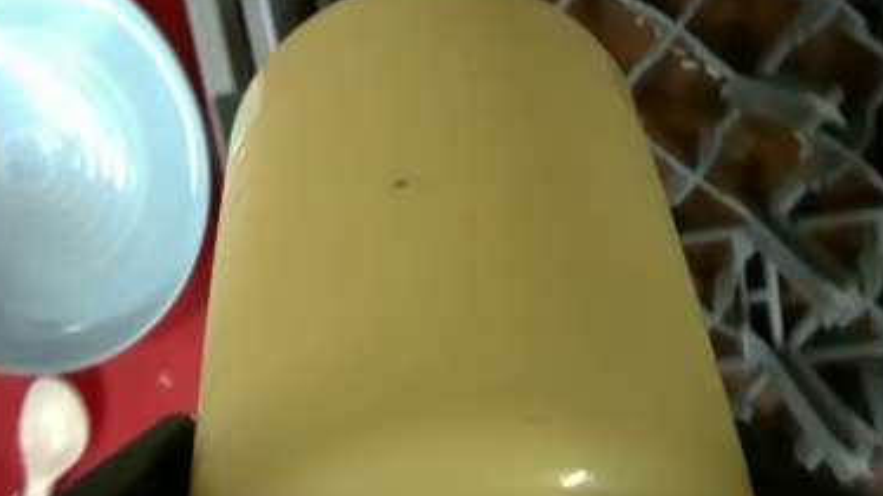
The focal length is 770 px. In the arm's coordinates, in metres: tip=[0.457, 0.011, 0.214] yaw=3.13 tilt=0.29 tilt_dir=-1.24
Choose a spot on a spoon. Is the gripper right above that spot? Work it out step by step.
Spoon: pixel (50, 421)
Spot straight below the gripper: (506, 180)
Error right in the picture ≈ -0.205 m
Error up in the picture ≈ -0.117 m
Picture right, in the arm's axes = (cos(yaw), sin(yaw)) = (cos(3.13), sin(3.13)) = (-1.000, 0.012)
Picture up, in the arm's axes = (-sin(yaw), cos(yaw)) = (-0.012, -1.000)
Move = error right × picture right + error up × picture up = -0.205 × (-1.000, 0.012) + (-0.117) × (-0.012, -1.000) = (0.206, 0.115) m
New position = tip + move = (0.457, 0.011) + (0.206, 0.115) = (0.663, 0.126) m
Length of the move = √(0.206² + 0.115²) = 0.236 m
Lined up (within 0.02 m)? 0.236 ≥ 0.02, so no
